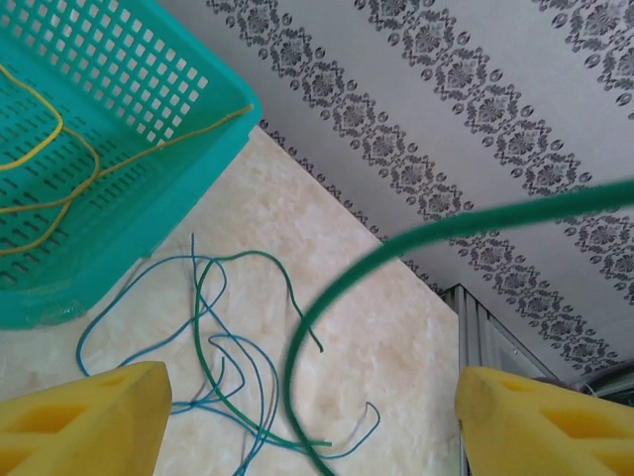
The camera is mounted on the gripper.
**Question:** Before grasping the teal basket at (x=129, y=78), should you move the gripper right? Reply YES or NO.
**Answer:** NO.

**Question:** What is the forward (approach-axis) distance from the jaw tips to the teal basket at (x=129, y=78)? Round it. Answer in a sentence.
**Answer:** Along the gripper's pointing direction, the teal basket at (x=129, y=78) lies ahead of the fingertips by 0.28 meters.

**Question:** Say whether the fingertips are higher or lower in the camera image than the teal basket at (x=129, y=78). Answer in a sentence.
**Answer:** In the camera image, the fingertips appear lower than the teal basket at (x=129, y=78).

